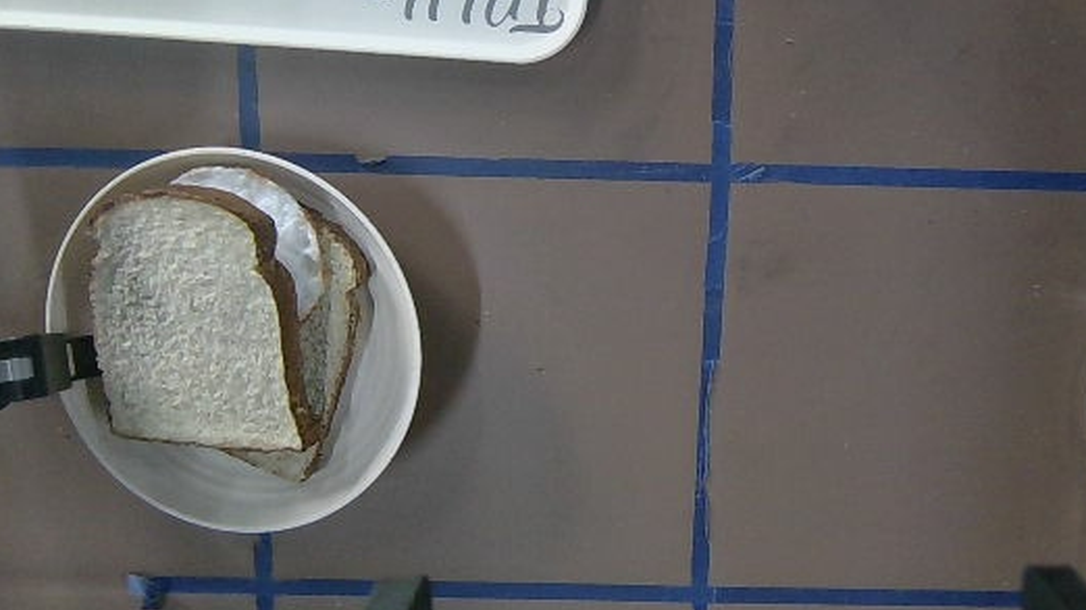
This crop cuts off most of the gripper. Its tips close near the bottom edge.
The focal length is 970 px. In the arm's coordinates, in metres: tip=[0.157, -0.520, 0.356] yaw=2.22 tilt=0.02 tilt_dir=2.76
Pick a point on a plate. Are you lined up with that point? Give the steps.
Plate: pixel (209, 488)
Where the gripper would land: (661, 286)
Offset right in the picture: about -0.243 m
Offset up in the picture: about -0.100 m
Picture right, in the arm's axes = (cos(yaw), sin(yaw)) = (cos(2.22), sin(2.22)) = (-0.605, 0.797)
Picture up, in the arm's axes = (-sin(yaw), cos(yaw)) = (-0.797, -0.605)
Move = offset right * picture right + offset up * picture up = -0.243 * (-0.605, 0.797) + (-0.100) * (-0.797, -0.605) = (0.227, -0.133) m
New position = tip + move = (0.157, -0.520) + (0.227, -0.133) = (0.384, -0.653) m
Distance to move = sqrt(0.227^2 + (-0.133)^2) = 0.263 m
Lined up (within 0.02 m)? 0.263 >= 0.02, so no
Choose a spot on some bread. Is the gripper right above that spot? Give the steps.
Bread: pixel (194, 307)
Where the gripper would land: (661, 286)
Offset right in the picture: about -0.228 m
Offset up in the picture: about 0.002 m
Picture right, in the arm's axes = (cos(yaw), sin(yaw)) = (cos(2.22), sin(2.22)) = (-0.605, 0.797)
Picture up, in the arm's axes = (-sin(yaw), cos(yaw)) = (-0.797, -0.605)
Move = offset right * picture right + offset up * picture up = -0.228 * (-0.605, 0.797) + 0.002 * (-0.797, -0.605) = (0.136, -0.183) m
New position = tip + move = (0.157, -0.520) + (0.136, -0.183) = (0.293, -0.703) m
Distance to move = sqrt(0.136^2 + (-0.183)^2) = 0.228 m
Lined up (within 0.02 m)? 0.228 >= 0.02, so no
